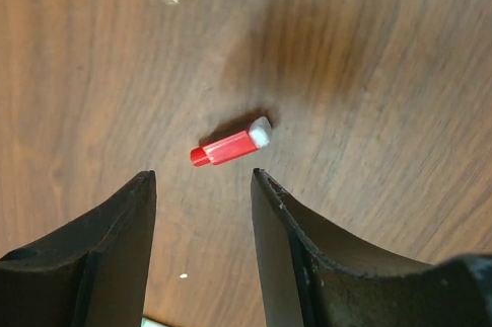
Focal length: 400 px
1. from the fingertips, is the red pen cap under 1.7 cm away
no
